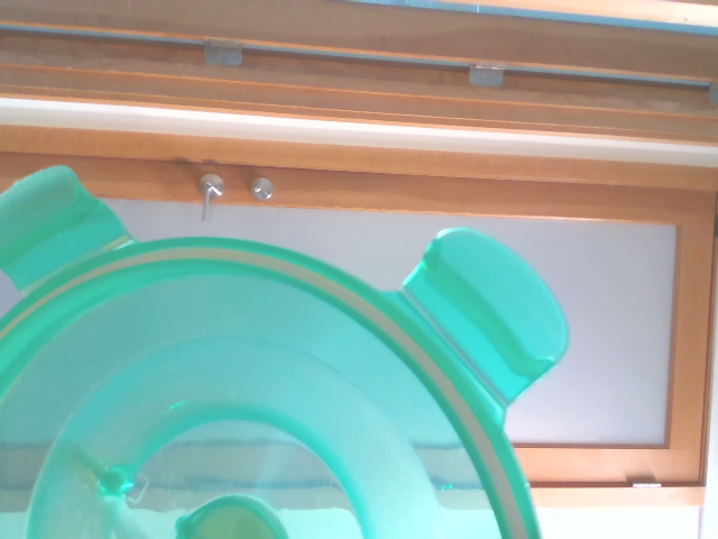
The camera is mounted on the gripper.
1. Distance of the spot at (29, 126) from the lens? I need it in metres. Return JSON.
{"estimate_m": 1.53}
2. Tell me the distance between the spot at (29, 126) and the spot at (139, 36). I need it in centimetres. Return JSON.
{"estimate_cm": 37}
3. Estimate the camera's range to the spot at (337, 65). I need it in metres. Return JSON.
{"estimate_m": 1.46}
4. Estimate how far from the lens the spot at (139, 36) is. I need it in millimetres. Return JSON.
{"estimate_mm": 1369}
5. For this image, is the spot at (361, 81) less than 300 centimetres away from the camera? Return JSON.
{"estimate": true}
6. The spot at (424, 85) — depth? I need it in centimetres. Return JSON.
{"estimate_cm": 151}
